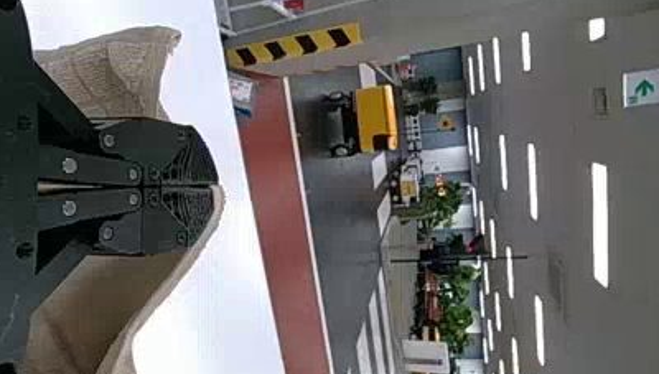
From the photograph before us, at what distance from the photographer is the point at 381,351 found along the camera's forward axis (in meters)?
5.81

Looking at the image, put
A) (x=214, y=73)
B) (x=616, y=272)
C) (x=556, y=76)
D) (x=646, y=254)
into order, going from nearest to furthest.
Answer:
1. (x=214, y=73)
2. (x=646, y=254)
3. (x=616, y=272)
4. (x=556, y=76)

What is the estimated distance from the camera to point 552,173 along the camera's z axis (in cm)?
482.8

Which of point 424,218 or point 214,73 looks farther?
point 424,218

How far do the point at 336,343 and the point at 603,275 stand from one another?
2777mm

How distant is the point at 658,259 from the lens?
103.18 inches

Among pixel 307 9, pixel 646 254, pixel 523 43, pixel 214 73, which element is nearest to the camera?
pixel 214 73

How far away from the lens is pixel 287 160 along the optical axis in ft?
9.54

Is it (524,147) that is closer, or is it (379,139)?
(379,139)

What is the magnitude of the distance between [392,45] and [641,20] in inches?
78.21

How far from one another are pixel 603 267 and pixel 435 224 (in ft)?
17.62

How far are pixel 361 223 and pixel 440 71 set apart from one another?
836.3cm

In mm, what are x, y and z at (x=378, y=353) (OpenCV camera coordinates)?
(760, 2596, 5534)

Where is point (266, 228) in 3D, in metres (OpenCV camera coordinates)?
(-0.429, 0.280, 2.439)

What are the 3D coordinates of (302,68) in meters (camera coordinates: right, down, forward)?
(-0.192, -0.848, 2.547)

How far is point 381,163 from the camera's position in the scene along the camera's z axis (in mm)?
7831

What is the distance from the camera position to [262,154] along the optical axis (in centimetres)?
248.3

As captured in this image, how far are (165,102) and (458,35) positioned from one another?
2134mm

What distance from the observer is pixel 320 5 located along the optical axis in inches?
72.43

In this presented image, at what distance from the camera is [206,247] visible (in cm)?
50.5

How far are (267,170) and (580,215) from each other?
3.64 metres

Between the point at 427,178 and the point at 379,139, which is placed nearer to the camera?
the point at 379,139

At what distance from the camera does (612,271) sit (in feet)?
11.00
